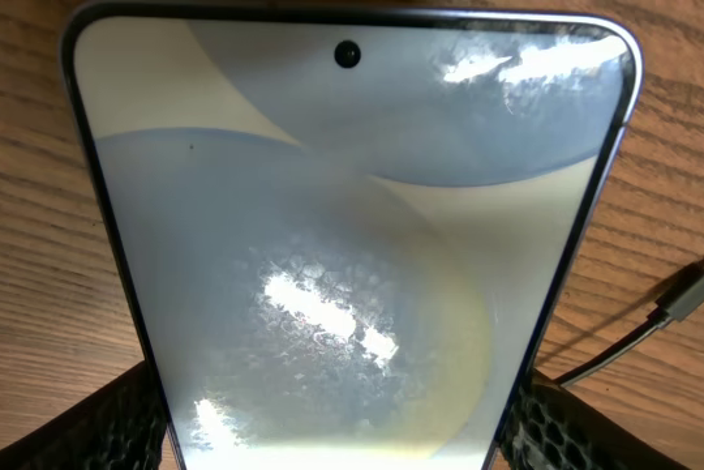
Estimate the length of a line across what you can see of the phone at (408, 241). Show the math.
Actual size: about 7.4 cm
Endpoints: (109, 233), (577, 246)
Size in pixels = sqrt((577 - 109)^2 + (246 - 233)^2) = 468 px
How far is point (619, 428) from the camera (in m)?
0.065
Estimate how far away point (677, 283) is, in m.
0.159
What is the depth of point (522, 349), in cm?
7.7
